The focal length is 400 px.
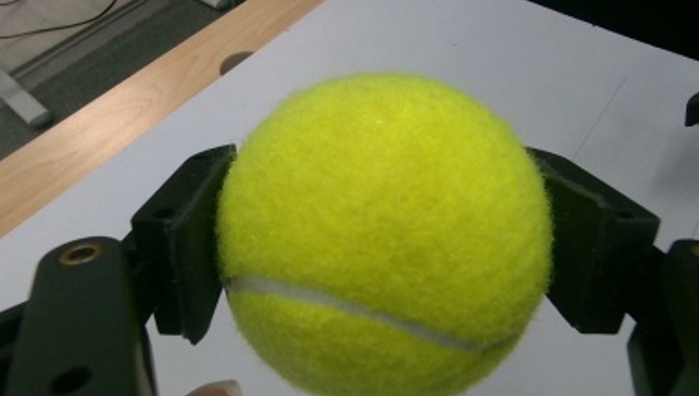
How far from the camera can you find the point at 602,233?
7.7cm

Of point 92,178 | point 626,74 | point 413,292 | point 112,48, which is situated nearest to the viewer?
point 413,292

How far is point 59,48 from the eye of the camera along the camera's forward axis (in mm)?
1481

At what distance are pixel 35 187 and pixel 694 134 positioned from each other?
0.565 meters

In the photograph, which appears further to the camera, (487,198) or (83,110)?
(83,110)

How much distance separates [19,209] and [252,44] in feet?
0.890

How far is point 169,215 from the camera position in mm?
78

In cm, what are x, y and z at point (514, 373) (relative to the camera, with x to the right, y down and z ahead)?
(9.8, 10.4, 23.2)

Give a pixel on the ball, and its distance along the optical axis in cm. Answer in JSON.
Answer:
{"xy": [380, 235], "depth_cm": 6.5}

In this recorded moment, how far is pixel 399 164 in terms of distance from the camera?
6.7 cm

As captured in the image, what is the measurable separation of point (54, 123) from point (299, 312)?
1.554 meters

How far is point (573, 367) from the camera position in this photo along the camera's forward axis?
234 millimetres

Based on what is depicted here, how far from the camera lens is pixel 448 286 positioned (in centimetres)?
6.5

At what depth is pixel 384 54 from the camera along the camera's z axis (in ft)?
1.319

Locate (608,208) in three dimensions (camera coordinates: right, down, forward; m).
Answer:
(0.050, 0.002, 0.077)

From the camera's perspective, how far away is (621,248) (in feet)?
0.251

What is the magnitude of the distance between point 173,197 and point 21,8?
7.071 feet

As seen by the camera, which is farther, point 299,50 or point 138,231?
point 299,50
